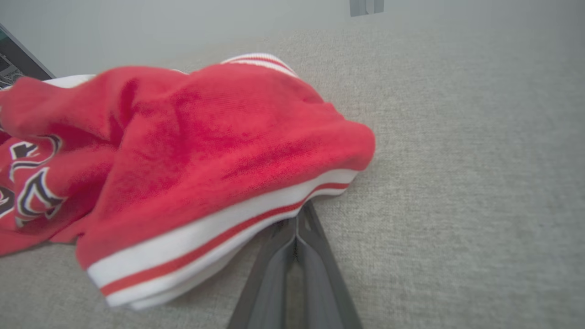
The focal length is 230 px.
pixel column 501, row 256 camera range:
0.072 metres
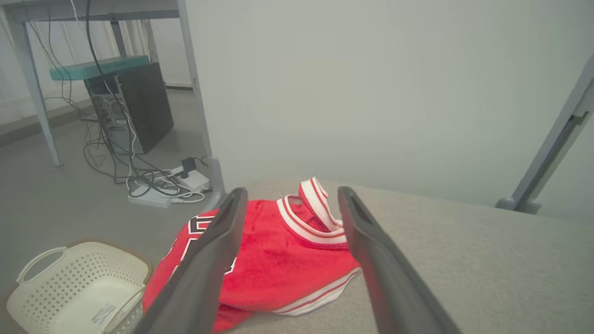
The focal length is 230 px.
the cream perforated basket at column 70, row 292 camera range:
0.570 metres
